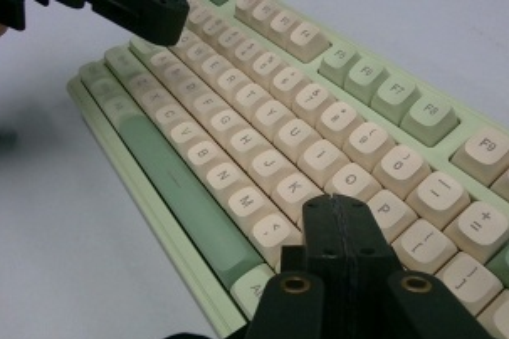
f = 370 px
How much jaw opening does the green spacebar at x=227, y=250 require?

~0.018 m

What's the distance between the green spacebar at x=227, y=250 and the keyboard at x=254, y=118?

~0.072 m

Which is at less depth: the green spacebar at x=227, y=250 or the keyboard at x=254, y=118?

the green spacebar

